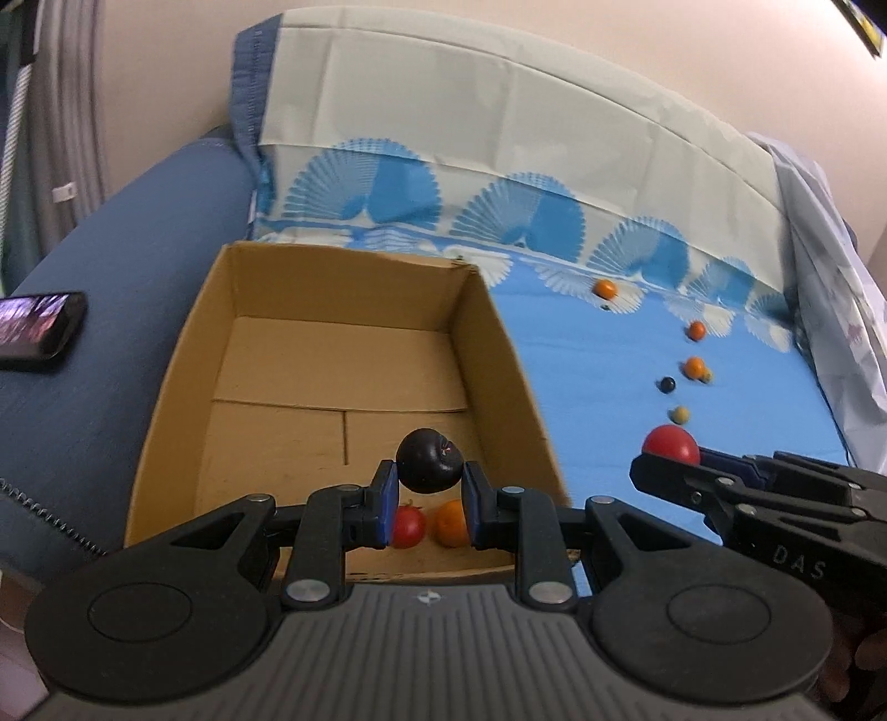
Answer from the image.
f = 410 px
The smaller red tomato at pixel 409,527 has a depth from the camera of 30.9 centimetres.
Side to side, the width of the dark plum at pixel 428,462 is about 2.5 centimetres.
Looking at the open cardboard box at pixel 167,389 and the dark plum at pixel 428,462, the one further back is the open cardboard box.
